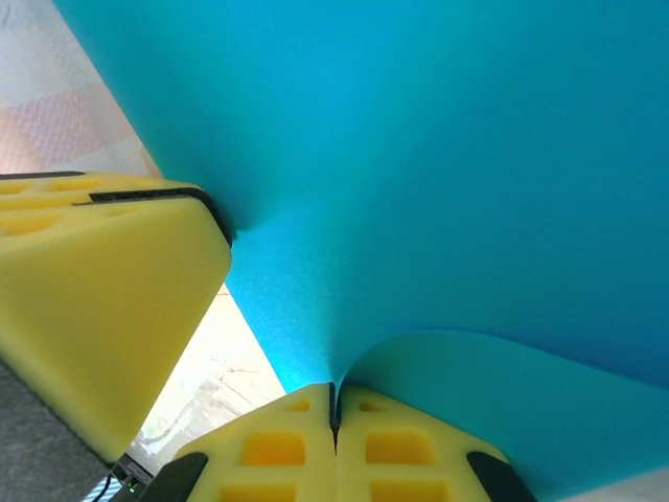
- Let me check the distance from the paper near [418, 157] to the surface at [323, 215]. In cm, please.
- 2.0 centimetres
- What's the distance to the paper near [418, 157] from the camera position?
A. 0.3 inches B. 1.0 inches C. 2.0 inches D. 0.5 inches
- C
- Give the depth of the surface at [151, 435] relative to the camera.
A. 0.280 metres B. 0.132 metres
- A
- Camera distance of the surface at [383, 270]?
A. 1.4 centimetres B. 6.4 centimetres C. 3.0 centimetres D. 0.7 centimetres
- B
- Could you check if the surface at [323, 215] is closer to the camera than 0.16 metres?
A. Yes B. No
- A
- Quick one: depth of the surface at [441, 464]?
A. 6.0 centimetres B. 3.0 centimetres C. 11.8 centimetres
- A
